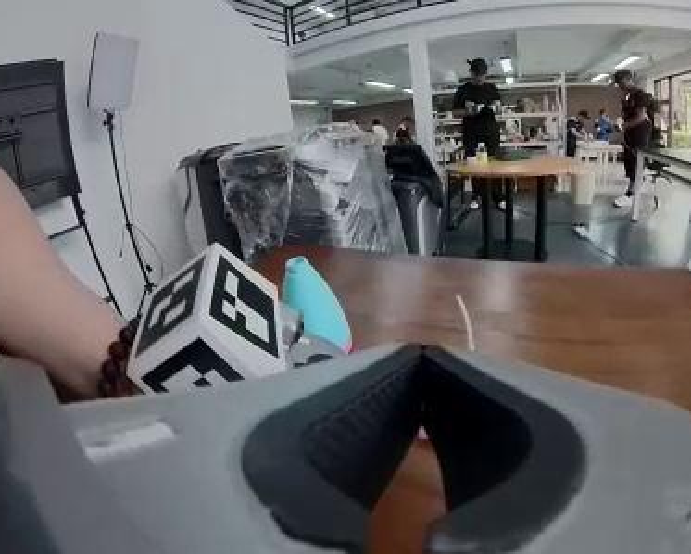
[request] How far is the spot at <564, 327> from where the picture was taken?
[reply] About 0.33m
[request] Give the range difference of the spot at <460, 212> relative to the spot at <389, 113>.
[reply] About -2.57m
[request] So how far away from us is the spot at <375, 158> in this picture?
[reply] About 1.15m
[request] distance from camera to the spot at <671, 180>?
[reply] About 2.47m
